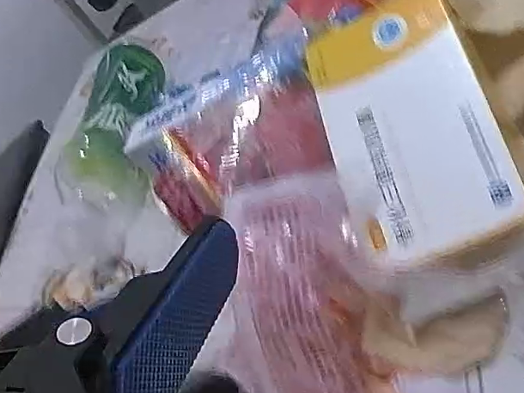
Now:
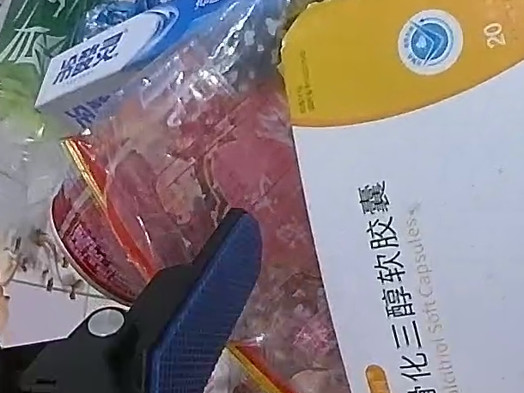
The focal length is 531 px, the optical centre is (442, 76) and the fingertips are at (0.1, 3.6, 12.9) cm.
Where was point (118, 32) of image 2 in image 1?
[192, 92]
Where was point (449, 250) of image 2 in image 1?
[409, 134]
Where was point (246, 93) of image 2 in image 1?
[288, 87]
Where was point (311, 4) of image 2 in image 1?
[323, 33]
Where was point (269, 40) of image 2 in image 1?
[301, 57]
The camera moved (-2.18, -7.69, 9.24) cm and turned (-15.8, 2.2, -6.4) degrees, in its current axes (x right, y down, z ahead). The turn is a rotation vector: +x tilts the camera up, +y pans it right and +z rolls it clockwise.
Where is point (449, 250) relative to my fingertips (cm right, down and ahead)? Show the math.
Same point in image 1: (409, 134)
Lens distortion: small
Without the rotation = (409, 134) rotated by (15.8, -2.2, 6.4) degrees = (390, -19)
Disparity in y = -19 - 250 = -269 px
Pixels from centre = -19 - 76 = -95 px
Depth = (focal length * move down - pixels from centre * move ahead) / disparity = (531 * (-7.69) - (-95) * 9.24) / (-269) = (-4083.39 - (-877.8)) / (-269) = -3205.59 / (-269) = 11.9 cm
Right of the camera = (x - centre x) * depth / focal length = (449 - 442) * 11.9 / 531 = 0.2 cm
Down from the camera = (y - centre y) * depth / focal length = (250 - 76) * 11.9 / 531 = 3.9 cm
From the fingertips = (right, down, depth) - fingertips = (0.2, 3.9, 11.9) - (0.1, 3.6, 12.9) = (0.1, 0.3, -1.0) cm
Between the fingers? yes
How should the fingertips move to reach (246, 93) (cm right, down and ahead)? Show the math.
Same point in image 1: (288, 87)
Lens distortion: small
Without the rotation = (288, 87) rotated by (15.8, -2.2, 6.4) degrees = (267, -83)
Disparity in y = -83 - 93 = -176 px
Pixels from centre = -83 - 76 = -159 px
Depth = (focal length * move down - pixels from centre * move ahead) / disparity = (531 * (-7.69) - (-159) * 9.24) / (-176) = (-4083.39 - (-1469.16)) / (-176) = -2614.23 / (-176) = 14.9 cm
Right of the camera ~ -5.7 cm
Down from the camera ~ 0.5 cm
From the fingertips = (right, down, depth) - fingertips = (-5.7, 0.5, 14.9) - (0.1, 3.6, 12.9) = (-5.8, -3.1, 2.0) cm
Between the fingers? no
